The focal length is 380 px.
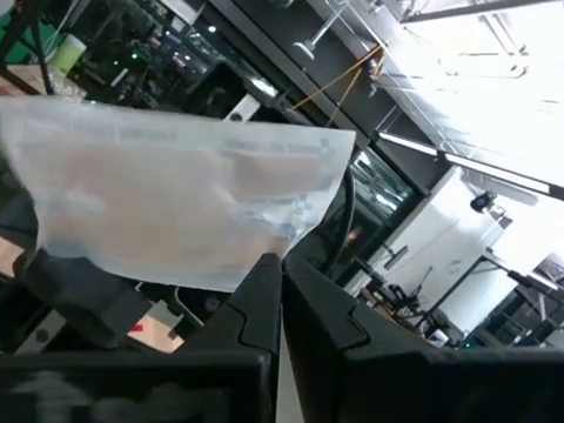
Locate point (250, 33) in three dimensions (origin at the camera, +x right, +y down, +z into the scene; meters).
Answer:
(-0.327, -1.849, 3.928)

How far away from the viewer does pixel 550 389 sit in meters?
0.036

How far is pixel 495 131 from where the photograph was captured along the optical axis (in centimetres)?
407.7

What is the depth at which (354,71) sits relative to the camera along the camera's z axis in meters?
4.362

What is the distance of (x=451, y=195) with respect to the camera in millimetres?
4671

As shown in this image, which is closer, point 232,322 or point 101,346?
point 232,322

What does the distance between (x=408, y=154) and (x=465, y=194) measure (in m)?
0.823

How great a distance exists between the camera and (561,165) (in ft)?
11.919

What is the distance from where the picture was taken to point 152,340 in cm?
65.9

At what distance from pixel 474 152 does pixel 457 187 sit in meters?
0.444

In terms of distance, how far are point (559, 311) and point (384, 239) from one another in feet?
6.114

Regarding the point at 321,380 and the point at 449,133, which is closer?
the point at 321,380

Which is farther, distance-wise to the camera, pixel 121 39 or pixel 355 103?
pixel 355 103

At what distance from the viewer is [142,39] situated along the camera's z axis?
3228 mm

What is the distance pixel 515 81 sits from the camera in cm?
340.1

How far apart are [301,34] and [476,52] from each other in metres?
1.712

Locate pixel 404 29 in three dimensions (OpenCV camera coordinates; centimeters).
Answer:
(123.3, -183.3, 392.5)
